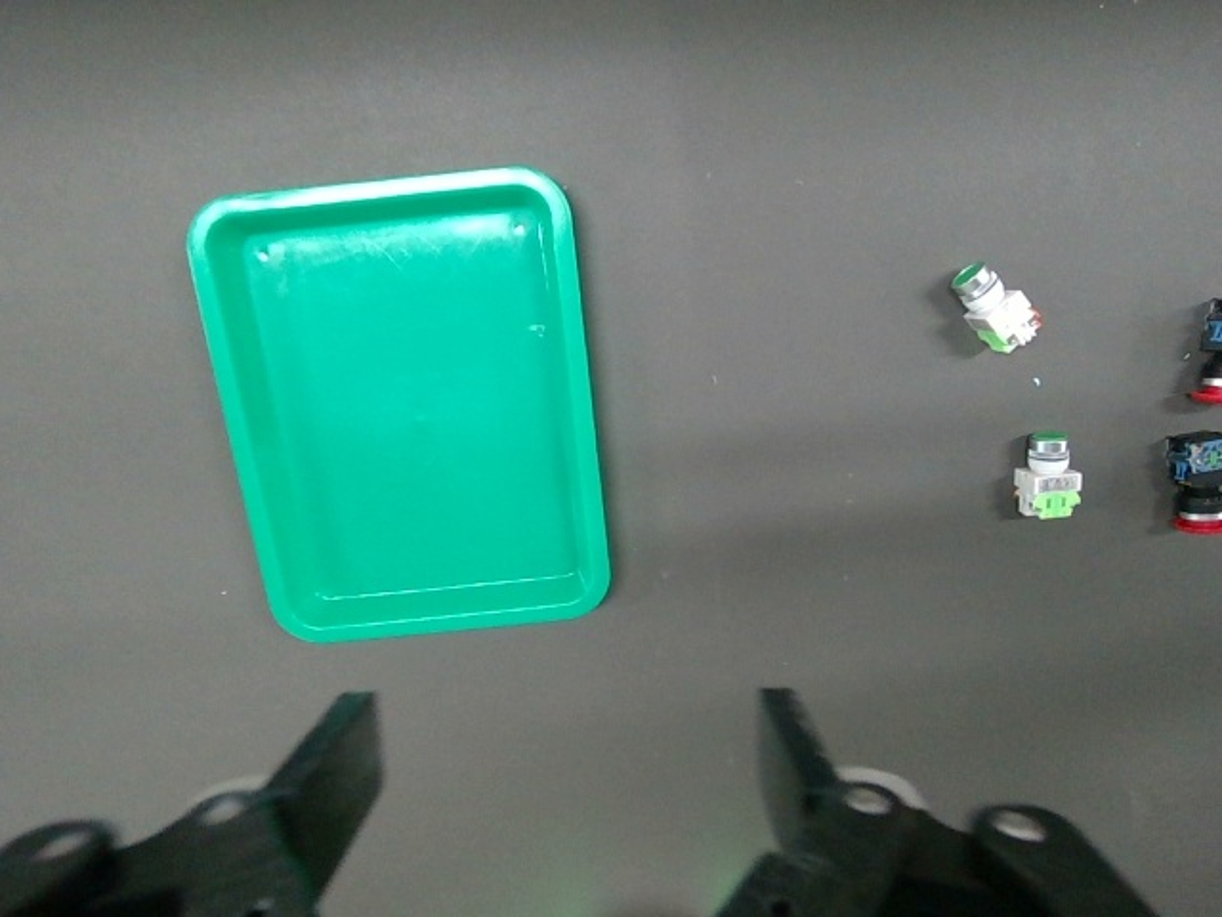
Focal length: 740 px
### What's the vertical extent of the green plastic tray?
1.2 inches.

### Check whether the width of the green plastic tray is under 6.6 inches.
No.

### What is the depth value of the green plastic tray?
21.7 inches.

